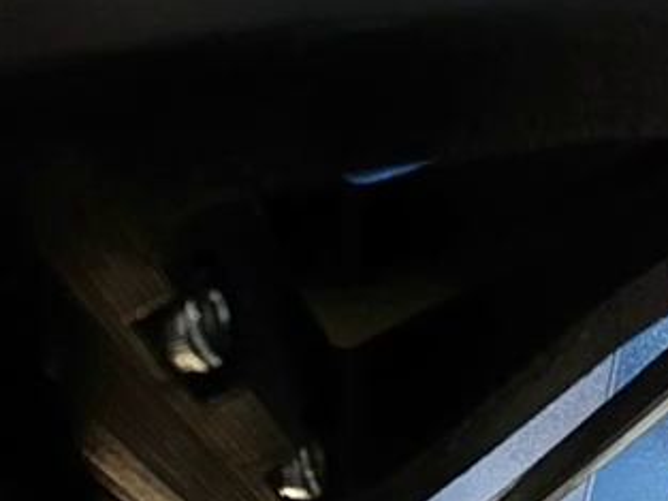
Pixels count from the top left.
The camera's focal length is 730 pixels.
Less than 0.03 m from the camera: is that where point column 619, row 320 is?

No

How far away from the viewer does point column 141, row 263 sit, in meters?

0.039 m

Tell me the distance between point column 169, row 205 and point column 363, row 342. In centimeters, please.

4.0 cm

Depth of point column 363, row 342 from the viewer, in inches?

2.9 in

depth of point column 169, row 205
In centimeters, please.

3.7 cm

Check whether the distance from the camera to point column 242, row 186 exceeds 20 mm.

Yes

